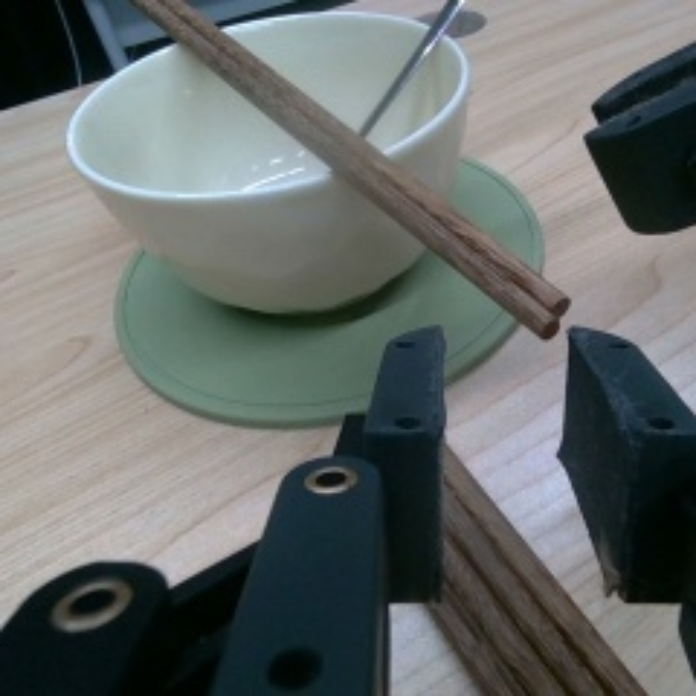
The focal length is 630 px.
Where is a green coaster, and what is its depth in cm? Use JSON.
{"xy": [253, 369], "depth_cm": 20.2}
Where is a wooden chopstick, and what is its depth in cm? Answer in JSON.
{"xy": [506, 613], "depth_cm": 14.2}
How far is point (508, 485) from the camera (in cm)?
17.0
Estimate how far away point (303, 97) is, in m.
0.170
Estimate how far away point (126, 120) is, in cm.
20.7
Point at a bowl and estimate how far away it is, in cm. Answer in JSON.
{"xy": [236, 210], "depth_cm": 15.3}
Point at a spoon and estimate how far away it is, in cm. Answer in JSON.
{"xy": [419, 50], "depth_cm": 20.9}
